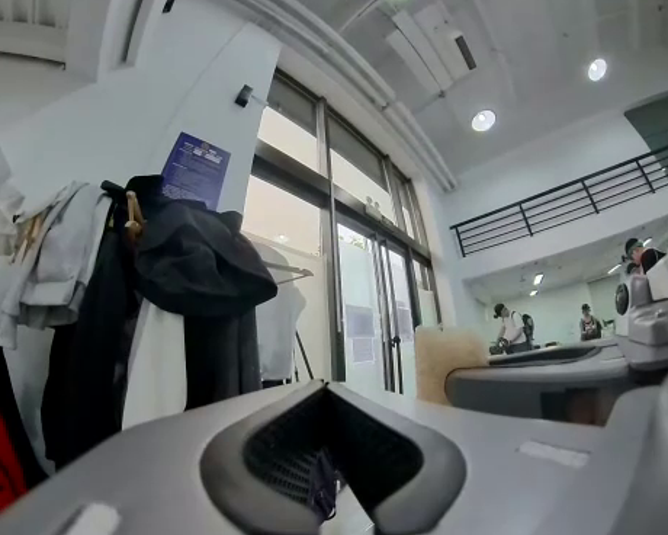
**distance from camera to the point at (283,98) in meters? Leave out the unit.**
2.37

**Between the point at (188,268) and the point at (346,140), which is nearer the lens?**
point at (188,268)

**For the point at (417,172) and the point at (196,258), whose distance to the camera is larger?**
point at (417,172)

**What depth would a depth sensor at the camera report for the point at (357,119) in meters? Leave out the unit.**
3.38

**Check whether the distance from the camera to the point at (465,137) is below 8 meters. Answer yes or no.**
Yes.

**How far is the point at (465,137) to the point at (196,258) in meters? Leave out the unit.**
6.14

